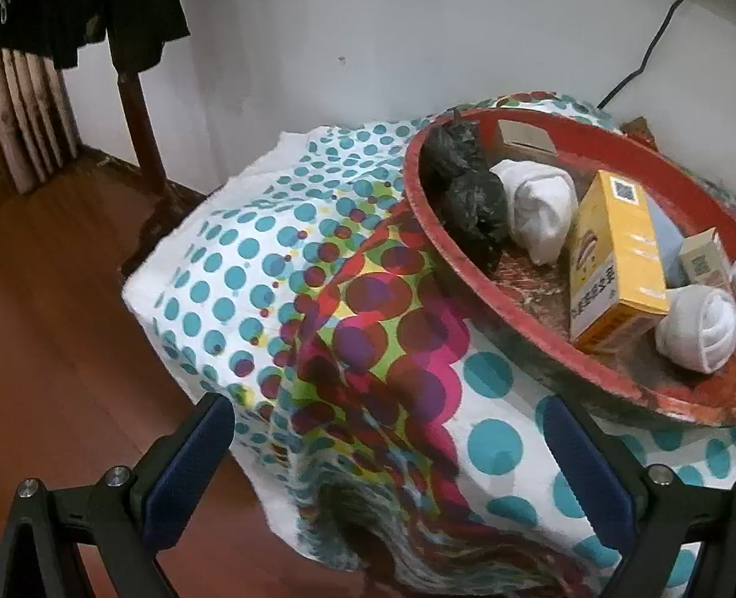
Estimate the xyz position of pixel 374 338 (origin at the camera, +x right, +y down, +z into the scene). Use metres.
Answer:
(0.003, 0.019, 0.176)

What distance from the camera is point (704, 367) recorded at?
5.35 inches

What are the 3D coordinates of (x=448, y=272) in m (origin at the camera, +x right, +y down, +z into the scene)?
(0.043, -0.014, 0.194)

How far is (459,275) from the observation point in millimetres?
151

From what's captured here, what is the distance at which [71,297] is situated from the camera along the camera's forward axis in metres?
1.012

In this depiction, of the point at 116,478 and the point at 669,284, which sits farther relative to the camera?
the point at 669,284

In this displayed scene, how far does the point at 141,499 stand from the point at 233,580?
2.463 ft

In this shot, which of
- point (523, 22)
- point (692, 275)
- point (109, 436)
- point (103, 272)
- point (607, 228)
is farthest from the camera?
point (103, 272)

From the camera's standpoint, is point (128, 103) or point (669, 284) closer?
point (669, 284)

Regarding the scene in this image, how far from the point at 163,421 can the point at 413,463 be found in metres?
0.801

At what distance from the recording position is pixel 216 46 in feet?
2.276

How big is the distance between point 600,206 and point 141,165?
985mm

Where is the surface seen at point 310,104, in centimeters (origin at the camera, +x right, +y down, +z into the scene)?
(-12.1, -39.5, 68.1)

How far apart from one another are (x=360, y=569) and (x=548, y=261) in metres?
0.606

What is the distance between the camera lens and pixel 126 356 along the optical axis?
34.45 inches

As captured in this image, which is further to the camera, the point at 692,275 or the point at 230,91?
the point at 230,91

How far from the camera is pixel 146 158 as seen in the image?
77.4 centimetres

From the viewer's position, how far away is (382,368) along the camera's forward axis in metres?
0.169

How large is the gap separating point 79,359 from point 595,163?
127.5 centimetres

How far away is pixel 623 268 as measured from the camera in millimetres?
135

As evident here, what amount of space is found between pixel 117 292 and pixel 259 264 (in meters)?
0.967

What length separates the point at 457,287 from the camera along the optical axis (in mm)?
189

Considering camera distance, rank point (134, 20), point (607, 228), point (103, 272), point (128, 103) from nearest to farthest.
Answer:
point (607, 228), point (134, 20), point (128, 103), point (103, 272)
